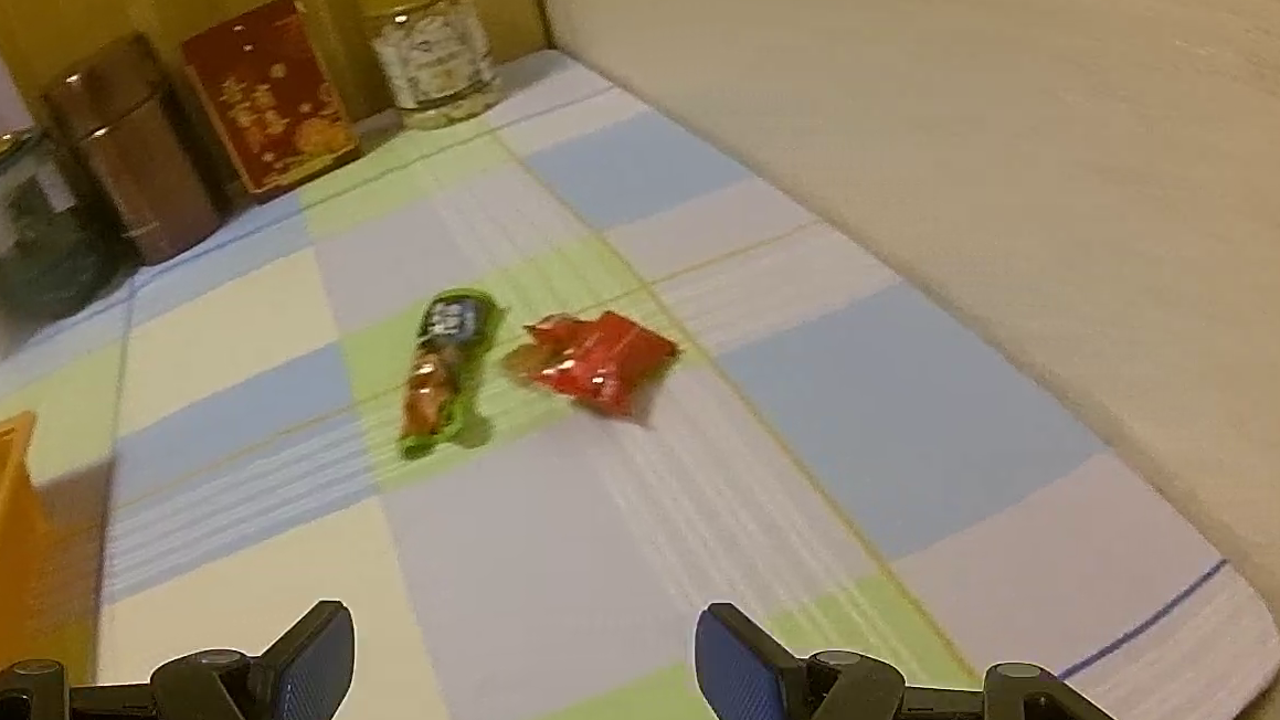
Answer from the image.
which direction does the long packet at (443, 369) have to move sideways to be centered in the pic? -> right
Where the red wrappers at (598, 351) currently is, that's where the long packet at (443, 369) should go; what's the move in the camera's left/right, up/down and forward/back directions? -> right 7.5 centimetres; up 0.6 centimetres; back 3.3 centimetres
